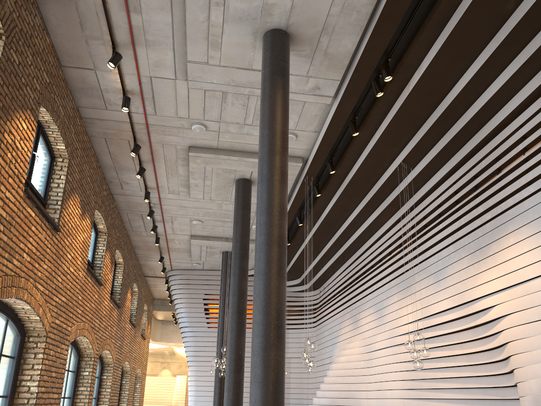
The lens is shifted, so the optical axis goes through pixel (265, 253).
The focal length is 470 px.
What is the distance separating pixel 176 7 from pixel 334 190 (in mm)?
5614

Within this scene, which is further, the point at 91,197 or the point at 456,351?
the point at 91,197

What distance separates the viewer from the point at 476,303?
23.4 feet

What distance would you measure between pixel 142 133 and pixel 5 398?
5129 mm

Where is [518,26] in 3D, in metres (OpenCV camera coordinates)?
(2.99, -2.67, 5.50)

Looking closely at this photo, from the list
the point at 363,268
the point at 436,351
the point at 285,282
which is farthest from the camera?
the point at 363,268

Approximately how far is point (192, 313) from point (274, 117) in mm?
13109

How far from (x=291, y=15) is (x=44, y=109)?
147 inches

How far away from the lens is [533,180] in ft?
20.0

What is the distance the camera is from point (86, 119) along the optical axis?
8.57 meters

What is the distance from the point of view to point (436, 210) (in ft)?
29.1

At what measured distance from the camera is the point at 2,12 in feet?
17.0

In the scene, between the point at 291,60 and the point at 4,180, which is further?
the point at 291,60

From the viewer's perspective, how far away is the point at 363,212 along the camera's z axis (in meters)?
10.9

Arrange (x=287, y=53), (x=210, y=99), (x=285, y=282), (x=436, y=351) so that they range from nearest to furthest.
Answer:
(x=285, y=282)
(x=287, y=53)
(x=210, y=99)
(x=436, y=351)

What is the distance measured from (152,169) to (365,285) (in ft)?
19.5

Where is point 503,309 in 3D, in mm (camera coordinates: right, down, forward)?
(3305, 778, 6464)

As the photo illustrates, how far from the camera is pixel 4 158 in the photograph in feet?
17.9

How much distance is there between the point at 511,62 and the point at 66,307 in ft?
26.2

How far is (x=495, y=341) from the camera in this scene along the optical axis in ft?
22.5

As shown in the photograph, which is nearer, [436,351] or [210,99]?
[210,99]

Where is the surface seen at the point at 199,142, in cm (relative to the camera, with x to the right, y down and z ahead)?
(-130, -219, 922)

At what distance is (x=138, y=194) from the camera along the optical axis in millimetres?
11630
